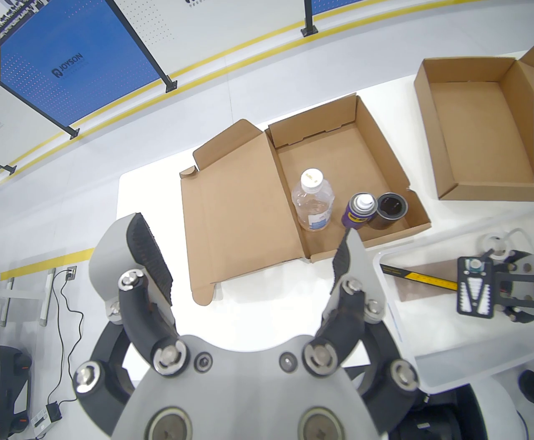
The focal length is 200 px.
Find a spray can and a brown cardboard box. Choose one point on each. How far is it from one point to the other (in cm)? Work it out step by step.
Spray can: pixel (362, 205), depth ≈ 31.9 cm
Brown cardboard box: pixel (240, 216), depth ≈ 44.8 cm
Offset in the image plane ≈ 20.6 cm
Depth offset = 44.8 − 31.9 = 12.9 cm
Distance = √(offset in the image plane² + depth offset²) = √(20.6² + 12.9²) = 24.3 cm
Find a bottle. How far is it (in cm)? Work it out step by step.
Location: (312, 196)
Edge pixels: (295, 205), (333, 193)
Span in the image = √((333 − 295)² + (205 − 193)²) = 40 px
True span ≈ 6.1 cm
Depth = focal length × true span ÷ span in the image = 200 × 6.1 ÷ 40 = 30.5 cm
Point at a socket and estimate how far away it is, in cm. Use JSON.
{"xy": [71, 274], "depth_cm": 163.0}
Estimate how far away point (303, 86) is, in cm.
158.8
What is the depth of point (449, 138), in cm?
40.6
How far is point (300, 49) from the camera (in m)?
1.734
